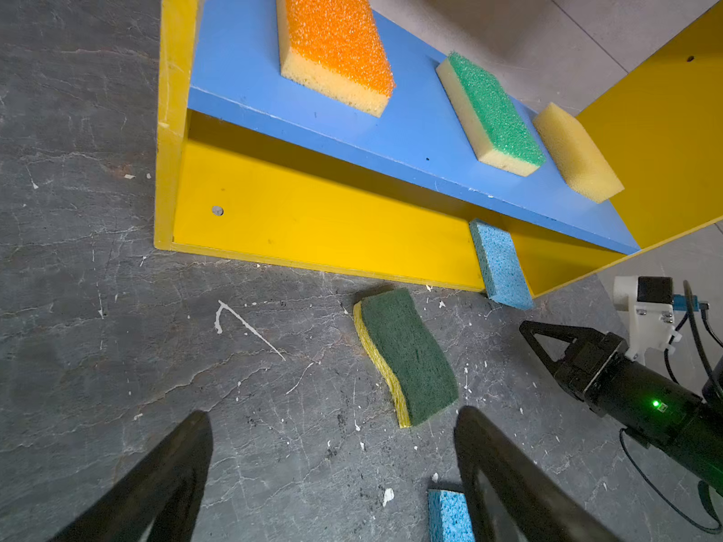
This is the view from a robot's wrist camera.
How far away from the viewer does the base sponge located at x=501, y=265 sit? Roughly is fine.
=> 17 in.
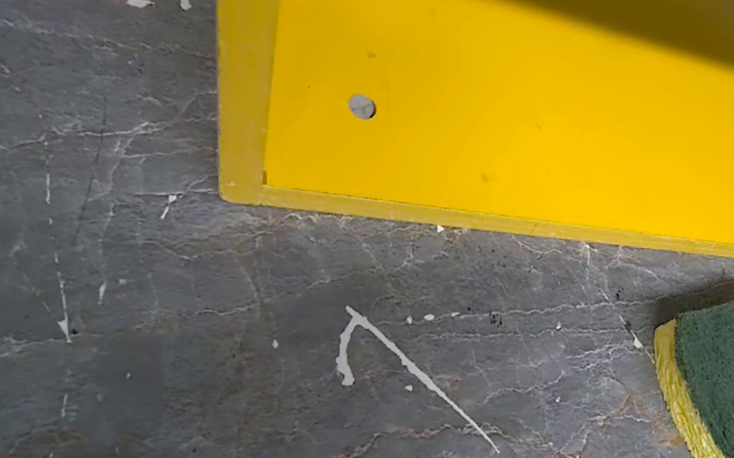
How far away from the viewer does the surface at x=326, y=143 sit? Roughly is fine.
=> 9 in.
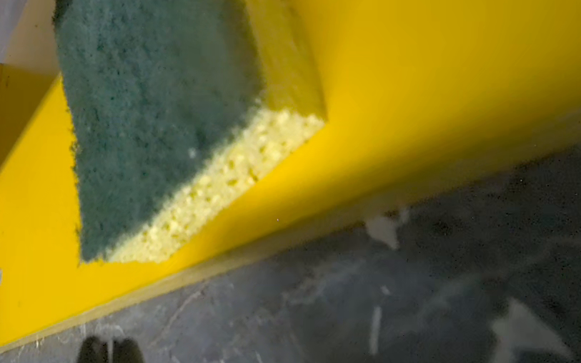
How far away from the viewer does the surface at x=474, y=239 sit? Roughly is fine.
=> 3 in.
